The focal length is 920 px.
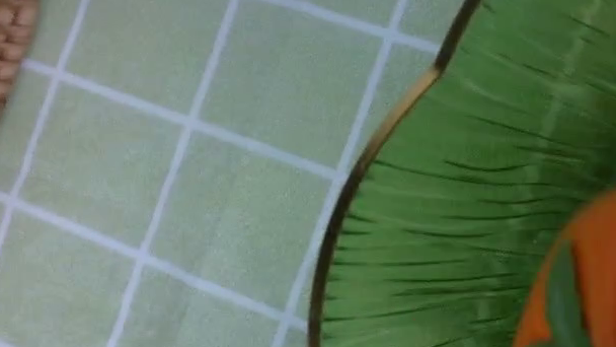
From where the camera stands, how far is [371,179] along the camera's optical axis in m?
0.180

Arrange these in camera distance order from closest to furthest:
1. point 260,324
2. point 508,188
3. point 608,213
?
point 608,213 → point 508,188 → point 260,324

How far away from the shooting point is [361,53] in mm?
251

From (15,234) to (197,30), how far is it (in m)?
0.082

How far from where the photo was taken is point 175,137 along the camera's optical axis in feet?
0.896

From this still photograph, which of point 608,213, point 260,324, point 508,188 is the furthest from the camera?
point 260,324

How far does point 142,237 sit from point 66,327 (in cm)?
3.4

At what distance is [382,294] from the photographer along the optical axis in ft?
0.612

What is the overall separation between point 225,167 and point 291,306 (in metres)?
0.045

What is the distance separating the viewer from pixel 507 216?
0.623ft

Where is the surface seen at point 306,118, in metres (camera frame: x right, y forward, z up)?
(0.000, 0.256, 0.015)

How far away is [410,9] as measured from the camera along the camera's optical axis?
24.6 cm

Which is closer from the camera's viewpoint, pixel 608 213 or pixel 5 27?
pixel 608 213

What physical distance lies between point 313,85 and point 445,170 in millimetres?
80

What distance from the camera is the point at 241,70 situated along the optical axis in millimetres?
268

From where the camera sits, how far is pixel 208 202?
265 mm

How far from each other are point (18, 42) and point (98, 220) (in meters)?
0.057

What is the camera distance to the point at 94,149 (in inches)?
11.17

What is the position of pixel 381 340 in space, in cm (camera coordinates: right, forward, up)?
(1.5, 18.8, -3.4)

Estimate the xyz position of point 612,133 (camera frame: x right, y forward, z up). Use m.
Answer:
(0.064, 0.187, 0.009)

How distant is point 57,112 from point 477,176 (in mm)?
152

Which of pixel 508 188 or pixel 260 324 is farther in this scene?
pixel 260 324
